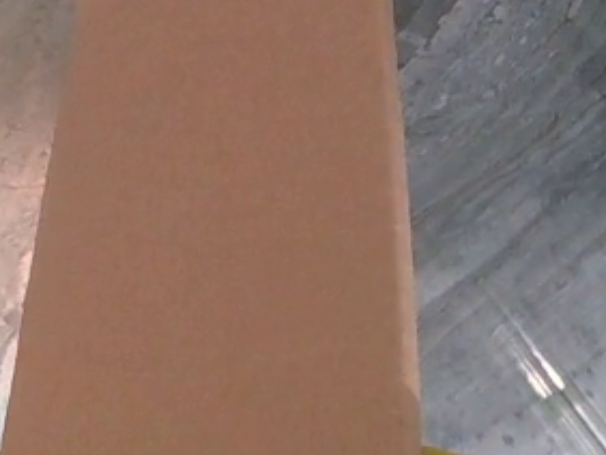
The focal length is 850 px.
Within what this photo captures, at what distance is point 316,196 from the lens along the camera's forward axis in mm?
92

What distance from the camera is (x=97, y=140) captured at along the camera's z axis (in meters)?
0.10

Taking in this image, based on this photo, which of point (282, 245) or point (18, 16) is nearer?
point (282, 245)

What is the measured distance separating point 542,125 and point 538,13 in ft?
0.23

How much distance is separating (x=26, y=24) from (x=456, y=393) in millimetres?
537

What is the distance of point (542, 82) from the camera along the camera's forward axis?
0.26 meters

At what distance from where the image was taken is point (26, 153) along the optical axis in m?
0.16

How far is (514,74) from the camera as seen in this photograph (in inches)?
9.52

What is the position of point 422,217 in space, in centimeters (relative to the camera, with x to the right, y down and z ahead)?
(4.0, -0.4, 29.8)

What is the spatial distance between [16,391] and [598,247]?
42.6cm

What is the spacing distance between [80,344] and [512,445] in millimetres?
940

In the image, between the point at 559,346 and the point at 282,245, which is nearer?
the point at 282,245

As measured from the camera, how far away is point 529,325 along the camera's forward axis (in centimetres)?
55.1

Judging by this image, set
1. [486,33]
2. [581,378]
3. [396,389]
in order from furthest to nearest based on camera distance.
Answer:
[581,378]
[486,33]
[396,389]

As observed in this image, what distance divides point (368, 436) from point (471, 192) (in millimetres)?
229

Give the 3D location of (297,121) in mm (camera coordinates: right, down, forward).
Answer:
(-1, -12, 96)

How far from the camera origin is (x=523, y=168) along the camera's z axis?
31.0 cm

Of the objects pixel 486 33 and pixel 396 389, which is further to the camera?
pixel 486 33

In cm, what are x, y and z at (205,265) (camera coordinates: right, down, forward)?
(-1.1, 0.4, 9.0)

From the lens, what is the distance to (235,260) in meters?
0.09

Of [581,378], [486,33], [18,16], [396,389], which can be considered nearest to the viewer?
[396,389]

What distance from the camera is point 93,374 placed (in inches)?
3.37

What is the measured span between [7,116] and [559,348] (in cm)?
60.6
